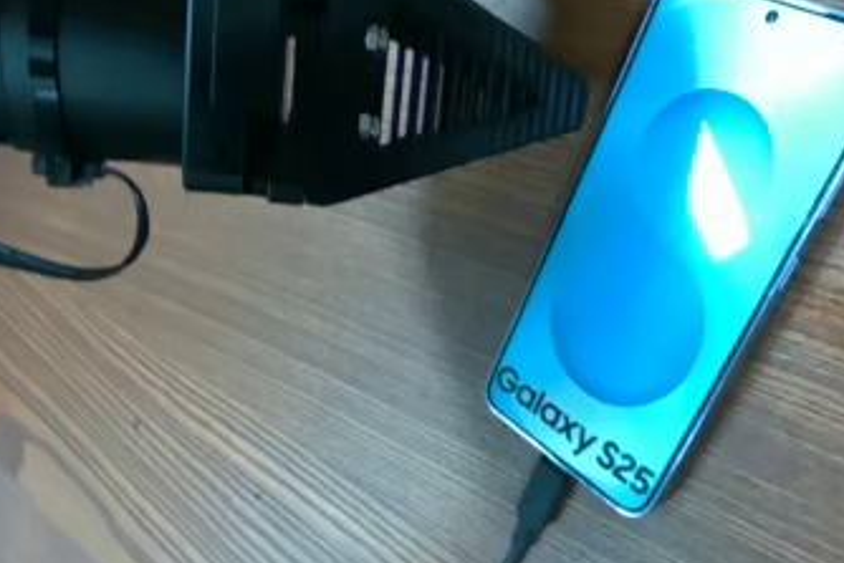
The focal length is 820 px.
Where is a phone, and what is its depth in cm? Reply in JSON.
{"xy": [761, 71], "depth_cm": 21.1}
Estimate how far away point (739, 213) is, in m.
0.218
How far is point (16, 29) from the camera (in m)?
0.181
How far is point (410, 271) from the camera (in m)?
0.305
